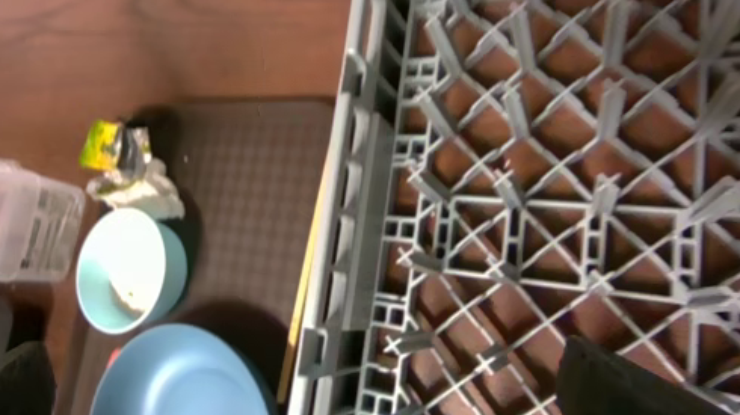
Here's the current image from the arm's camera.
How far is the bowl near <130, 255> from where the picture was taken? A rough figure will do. The range from the camera to the bowl near <130, 255> is 50 cm.
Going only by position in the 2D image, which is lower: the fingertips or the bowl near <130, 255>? The fingertips are lower in the 2D image.
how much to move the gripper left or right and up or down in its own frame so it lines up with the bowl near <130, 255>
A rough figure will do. Aligning the claw with the bowl near <130, 255> in the gripper's own frame takes 19 cm to the left and 19 cm down.
